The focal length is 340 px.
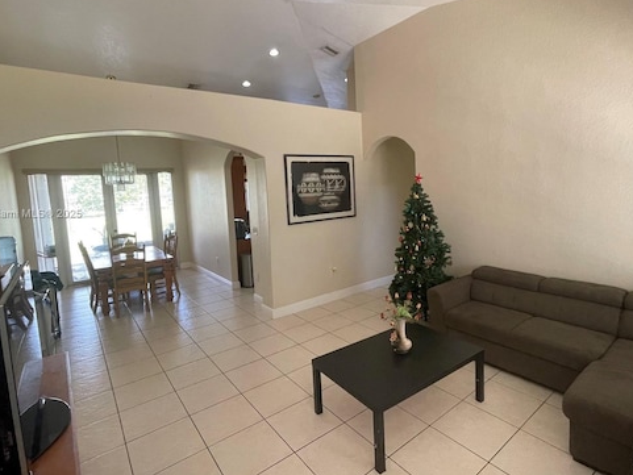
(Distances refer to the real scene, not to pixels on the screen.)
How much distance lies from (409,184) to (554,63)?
9.99 feet

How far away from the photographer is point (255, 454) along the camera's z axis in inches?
92.7

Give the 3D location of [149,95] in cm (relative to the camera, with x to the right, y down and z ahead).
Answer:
(-166, -144, 343)

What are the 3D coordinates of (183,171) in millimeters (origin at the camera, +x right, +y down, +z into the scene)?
(-2838, -1451, 7453)

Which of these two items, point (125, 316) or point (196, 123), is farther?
point (125, 316)

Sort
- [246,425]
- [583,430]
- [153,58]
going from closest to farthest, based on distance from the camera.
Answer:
[583,430], [246,425], [153,58]

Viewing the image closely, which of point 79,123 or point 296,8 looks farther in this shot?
point 296,8

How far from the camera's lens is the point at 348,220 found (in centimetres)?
511

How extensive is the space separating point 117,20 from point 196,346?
155 inches

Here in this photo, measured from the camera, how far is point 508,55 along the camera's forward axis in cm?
325

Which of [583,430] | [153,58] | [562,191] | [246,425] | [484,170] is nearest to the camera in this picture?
[583,430]

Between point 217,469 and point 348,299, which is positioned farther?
point 348,299

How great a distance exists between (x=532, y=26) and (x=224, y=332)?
463cm

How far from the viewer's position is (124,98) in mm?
3305

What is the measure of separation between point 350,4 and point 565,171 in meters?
3.01

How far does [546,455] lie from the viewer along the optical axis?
2.16 meters

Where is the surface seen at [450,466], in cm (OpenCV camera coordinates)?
(83, 139, 215)

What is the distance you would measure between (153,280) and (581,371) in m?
5.36

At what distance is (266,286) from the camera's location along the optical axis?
15.4 feet

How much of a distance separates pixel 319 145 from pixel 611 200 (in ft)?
10.8

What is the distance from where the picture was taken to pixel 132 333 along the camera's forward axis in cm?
442

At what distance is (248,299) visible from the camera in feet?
17.8

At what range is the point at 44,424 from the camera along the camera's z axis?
194 centimetres
